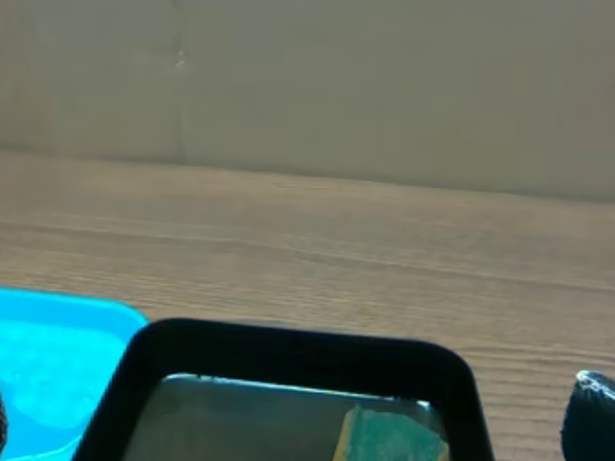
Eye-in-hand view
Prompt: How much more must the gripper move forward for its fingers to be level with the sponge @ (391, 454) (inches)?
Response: 4.9

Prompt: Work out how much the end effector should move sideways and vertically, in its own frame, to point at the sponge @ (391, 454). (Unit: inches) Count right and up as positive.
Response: [2.0, -6.1]

